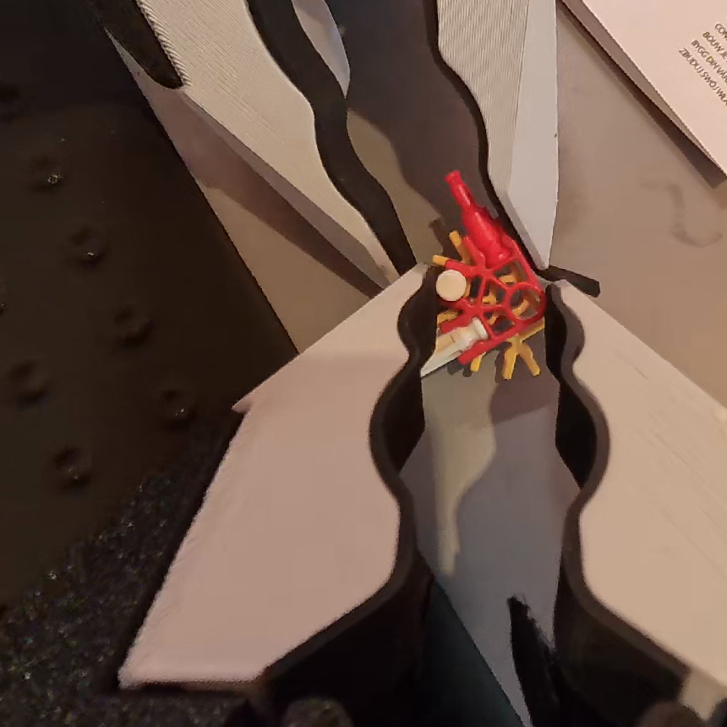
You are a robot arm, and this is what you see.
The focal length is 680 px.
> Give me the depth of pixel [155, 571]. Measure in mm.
around 79 millimetres
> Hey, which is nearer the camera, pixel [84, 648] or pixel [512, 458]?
pixel [84, 648]
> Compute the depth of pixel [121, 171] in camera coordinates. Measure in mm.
around 175 millimetres
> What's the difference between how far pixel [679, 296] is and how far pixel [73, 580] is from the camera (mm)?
around 79 millimetres
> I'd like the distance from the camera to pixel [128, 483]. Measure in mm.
around 155 millimetres
